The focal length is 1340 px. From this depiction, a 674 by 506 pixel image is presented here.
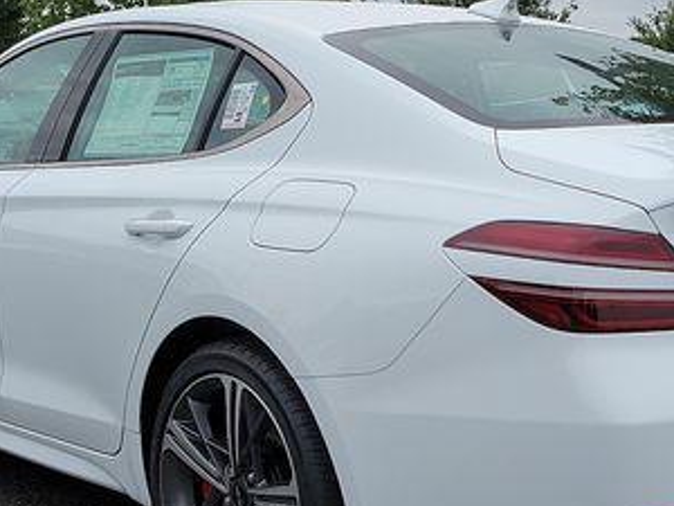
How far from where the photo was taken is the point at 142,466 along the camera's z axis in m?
3.42

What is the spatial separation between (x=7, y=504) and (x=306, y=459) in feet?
5.99

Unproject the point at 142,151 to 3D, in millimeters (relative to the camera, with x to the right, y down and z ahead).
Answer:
(-517, -269, 3620)

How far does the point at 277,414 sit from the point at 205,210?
0.57 meters

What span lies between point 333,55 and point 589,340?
1113 millimetres

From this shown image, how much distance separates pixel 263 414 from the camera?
9.95 feet

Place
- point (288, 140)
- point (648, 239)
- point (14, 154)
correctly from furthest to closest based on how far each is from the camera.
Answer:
point (14, 154), point (288, 140), point (648, 239)

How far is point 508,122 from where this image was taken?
9.52 feet

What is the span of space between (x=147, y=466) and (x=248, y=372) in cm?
57

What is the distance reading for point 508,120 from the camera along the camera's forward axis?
9.59ft

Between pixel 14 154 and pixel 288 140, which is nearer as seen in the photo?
pixel 288 140

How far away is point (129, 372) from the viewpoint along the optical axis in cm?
340

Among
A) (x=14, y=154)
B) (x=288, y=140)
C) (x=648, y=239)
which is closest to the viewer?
(x=648, y=239)

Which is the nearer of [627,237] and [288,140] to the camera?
[627,237]

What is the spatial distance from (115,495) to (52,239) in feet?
3.81

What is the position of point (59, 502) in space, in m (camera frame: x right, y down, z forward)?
(-0.90, 0.81, 4.36)

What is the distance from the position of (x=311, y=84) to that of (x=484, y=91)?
415 millimetres

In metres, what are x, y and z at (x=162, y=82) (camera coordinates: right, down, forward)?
(-0.47, -0.46, 3.70)

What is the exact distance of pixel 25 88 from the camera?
169 inches

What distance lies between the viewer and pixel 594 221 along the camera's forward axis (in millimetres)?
2512

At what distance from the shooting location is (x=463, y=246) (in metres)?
2.60

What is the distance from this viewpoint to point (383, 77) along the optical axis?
10.2 ft
